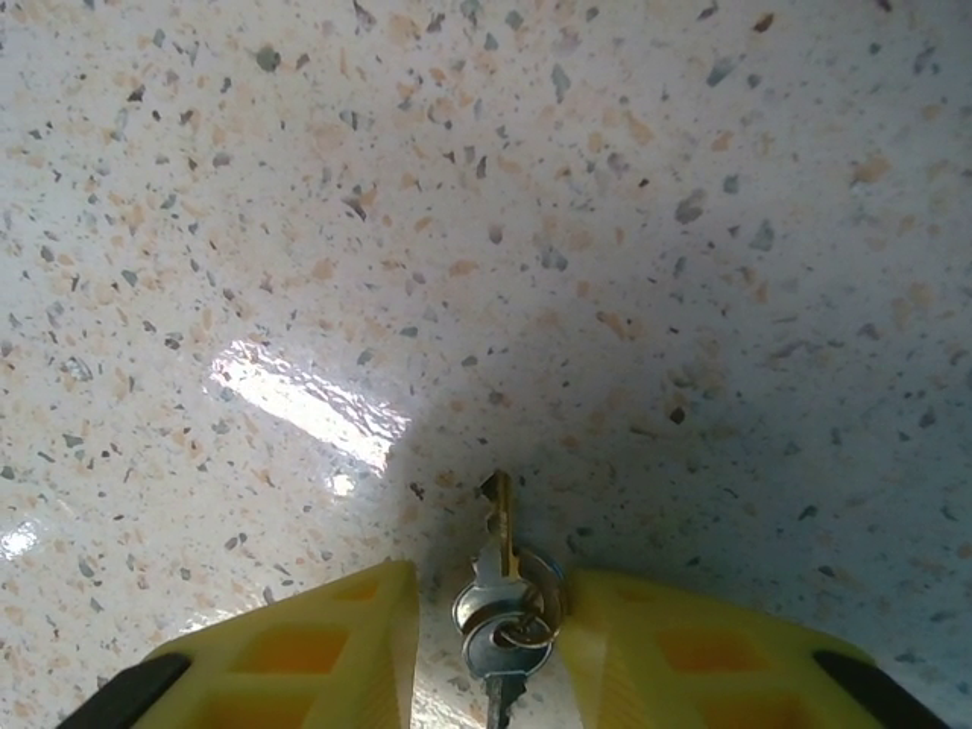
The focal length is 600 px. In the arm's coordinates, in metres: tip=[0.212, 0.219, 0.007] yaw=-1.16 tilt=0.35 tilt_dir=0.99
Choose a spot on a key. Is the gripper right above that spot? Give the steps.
Key: at (498, 532)
Going straight down, the gripper lands at: (497, 591)
Offset right in the picture ≈ 0.000 m
Offset up in the picture ≈ 0.011 m
Picture right, in the arm's axes = (cos(yaw), sin(yaw)) = (cos(-1.16), sin(-1.16)) = (0.399, -0.917)
Picture up, in the arm's axes = (-sin(yaw), cos(yaw)) = (0.917, 0.399)
Move = offset right · picture right + offset up · picture up = 0.000 · (0.399, -0.917) + 0.011 · (0.917, 0.399) = (0.010, 0.004) m
New position = tip + move = (0.212, 0.219) + (0.010, 0.004) = (0.222, 0.223) m
Length of the move = √(0.010² + 0.004²) = 0.011 m
Lined up (within 0.02 m)? 0.011 < 0.02, so yes
